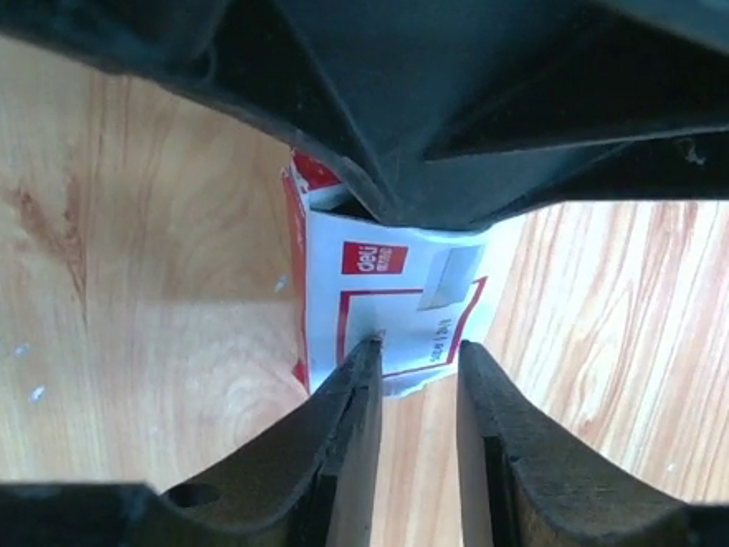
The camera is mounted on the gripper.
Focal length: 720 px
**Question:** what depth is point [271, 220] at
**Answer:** about 14.7 centimetres

